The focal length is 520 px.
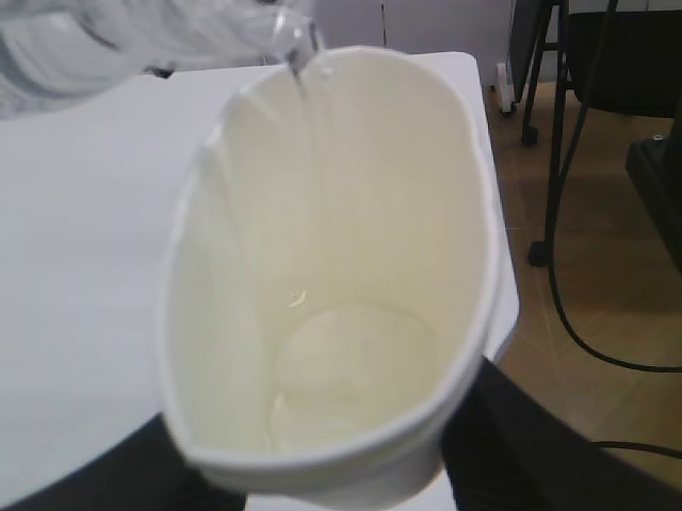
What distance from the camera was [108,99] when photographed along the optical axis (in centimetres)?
65.4

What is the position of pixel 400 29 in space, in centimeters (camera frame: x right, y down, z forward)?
(23.6, -83.8, 211.4)

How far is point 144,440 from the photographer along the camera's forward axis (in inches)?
3.09

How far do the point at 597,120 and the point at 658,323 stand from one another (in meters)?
0.967

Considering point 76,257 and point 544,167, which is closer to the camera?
point 76,257

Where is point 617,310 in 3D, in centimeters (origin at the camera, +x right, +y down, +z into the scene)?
(70.9, 18.6, 135.8)

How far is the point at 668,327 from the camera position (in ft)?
4.271

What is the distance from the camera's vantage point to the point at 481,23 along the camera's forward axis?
2063mm

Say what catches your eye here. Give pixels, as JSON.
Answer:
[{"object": "stream", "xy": [309, 117]}, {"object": "bottle", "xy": [160, 37]}, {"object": "paper cup", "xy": [330, 319]}]

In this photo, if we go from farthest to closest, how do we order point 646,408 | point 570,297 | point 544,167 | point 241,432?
point 544,167 > point 570,297 > point 646,408 > point 241,432

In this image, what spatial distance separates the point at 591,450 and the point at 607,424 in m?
1.244

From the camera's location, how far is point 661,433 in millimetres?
1106

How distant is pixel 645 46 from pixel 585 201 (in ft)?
1.700

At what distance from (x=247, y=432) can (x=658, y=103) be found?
1.318 m

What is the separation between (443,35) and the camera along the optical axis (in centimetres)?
211.3

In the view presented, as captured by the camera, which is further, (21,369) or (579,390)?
(579,390)

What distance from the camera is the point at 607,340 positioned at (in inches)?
51.01

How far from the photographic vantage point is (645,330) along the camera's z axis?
130.3cm
